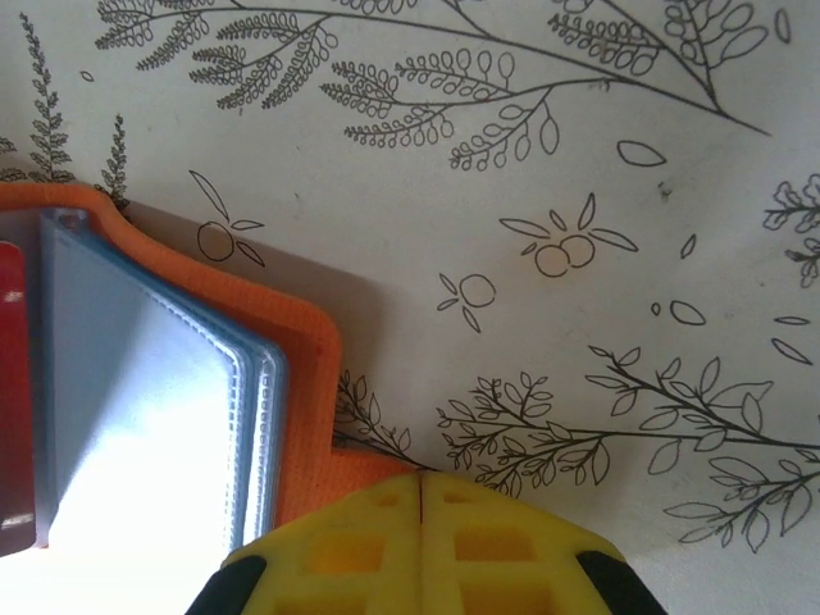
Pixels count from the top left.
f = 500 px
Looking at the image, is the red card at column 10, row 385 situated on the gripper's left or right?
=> Left.
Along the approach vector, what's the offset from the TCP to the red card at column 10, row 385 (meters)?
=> 0.017 m.
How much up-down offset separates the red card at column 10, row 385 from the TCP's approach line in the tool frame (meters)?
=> Up 0.014 m.
